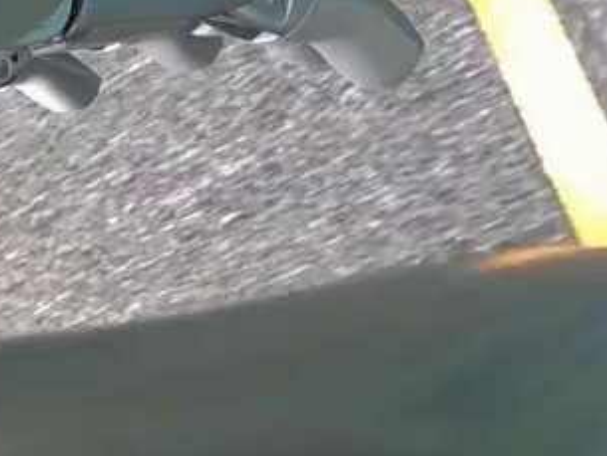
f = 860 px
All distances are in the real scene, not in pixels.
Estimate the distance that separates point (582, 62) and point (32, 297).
33.9 centimeters

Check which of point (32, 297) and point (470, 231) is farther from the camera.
point (32, 297)

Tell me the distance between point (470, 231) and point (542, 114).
6.6 centimeters

